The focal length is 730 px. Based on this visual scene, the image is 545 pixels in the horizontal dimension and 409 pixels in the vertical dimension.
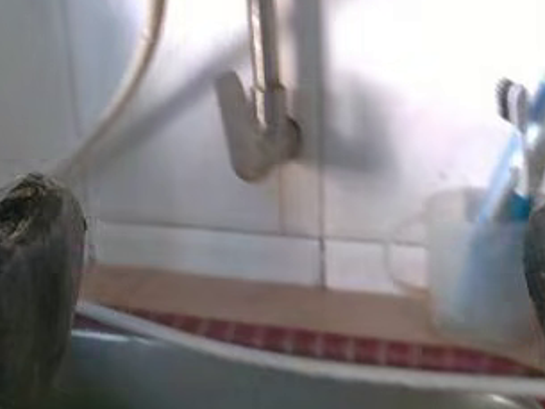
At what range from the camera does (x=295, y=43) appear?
474 millimetres

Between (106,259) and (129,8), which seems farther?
(106,259)

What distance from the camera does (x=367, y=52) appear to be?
46.2 cm

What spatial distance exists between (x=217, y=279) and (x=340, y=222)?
10.4 cm

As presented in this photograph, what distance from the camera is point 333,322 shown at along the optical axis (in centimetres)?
47.0

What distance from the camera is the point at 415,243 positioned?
490 millimetres

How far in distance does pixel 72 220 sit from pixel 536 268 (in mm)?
64

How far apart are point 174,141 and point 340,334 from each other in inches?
7.25

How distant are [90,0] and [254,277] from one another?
0.235 metres

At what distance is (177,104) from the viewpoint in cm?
51.3

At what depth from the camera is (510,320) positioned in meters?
0.421

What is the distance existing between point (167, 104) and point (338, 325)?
19.8 centimetres

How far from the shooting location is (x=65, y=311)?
9.4 cm

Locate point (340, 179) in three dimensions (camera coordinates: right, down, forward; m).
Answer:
(0.046, -0.018, 0.494)

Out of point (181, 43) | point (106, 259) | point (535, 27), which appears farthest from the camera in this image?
point (106, 259)

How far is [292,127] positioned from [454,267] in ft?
0.454

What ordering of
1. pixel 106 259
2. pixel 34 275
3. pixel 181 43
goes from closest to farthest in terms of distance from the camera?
pixel 34 275, pixel 181 43, pixel 106 259

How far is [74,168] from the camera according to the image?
0.555 meters

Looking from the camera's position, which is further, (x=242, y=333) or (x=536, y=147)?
(x=242, y=333)

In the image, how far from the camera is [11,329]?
7.2 cm

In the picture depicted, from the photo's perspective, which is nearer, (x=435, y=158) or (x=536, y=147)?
(x=536, y=147)

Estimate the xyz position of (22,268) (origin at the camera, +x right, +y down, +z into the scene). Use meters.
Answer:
(-0.027, 0.007, 0.075)

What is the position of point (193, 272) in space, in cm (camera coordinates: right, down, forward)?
(-6.0, 5.1, 54.9)
